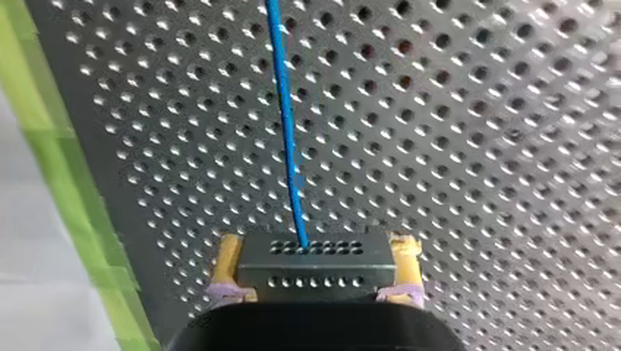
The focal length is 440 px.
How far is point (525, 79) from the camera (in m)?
0.24
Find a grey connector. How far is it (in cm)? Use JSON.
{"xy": [315, 277], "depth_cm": 11.2}
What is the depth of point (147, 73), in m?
0.27
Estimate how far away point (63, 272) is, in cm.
38.4
